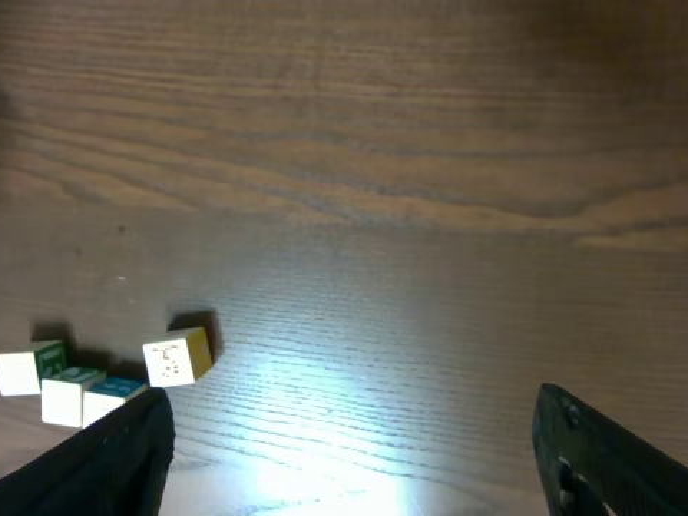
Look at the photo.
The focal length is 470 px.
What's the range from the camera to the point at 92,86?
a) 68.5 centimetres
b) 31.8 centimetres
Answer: b
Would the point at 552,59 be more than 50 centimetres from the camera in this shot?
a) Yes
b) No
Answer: b
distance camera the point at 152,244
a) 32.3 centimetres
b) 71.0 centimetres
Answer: a
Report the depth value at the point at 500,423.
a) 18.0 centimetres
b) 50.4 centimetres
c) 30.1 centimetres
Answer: c
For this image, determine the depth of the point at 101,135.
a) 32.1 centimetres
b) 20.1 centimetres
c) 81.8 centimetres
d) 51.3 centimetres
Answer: a
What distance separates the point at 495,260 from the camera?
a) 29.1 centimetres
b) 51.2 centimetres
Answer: a
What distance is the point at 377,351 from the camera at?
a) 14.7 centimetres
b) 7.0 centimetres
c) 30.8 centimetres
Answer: c
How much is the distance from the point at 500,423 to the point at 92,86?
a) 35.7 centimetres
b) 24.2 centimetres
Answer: a
